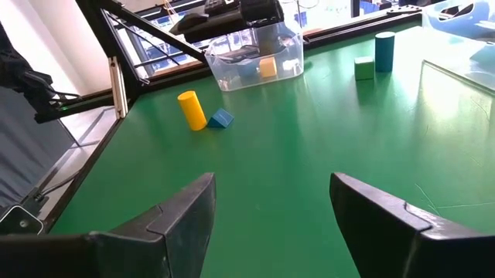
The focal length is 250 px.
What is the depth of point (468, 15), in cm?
43.8
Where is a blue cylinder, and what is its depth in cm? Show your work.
Position in the image: (384, 38)
Endpoints: (385, 32), (385, 72)
Size in the image = 72 - 32 = 40 px
Physical size ≈ 6.8 cm
Depth = focal length * physical size / size in the image = 250 * 6.8 / 40 = 42.5 cm
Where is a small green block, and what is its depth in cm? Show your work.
Position in the image: (363, 62)
Endpoints: (364, 57), (364, 79)
Size in the image = 79 - 57 = 22 px
Physical size ≈ 3.7 cm
Depth = focal length * physical size / size in the image = 250 * 3.7 / 22 = 42.0 cm
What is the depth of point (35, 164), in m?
2.136
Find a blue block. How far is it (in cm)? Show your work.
Position in the image: (220, 120)
Endpoints: (212, 128), (228, 112)
Size in the image = sqrt((228 - 212)^2 + (128 - 112)^2) = 23 px
Physical size ≈ 3.7 cm
Depth = focal length * physical size / size in the image = 250 * 3.7 / 23 = 40.2 cm
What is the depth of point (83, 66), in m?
3.241
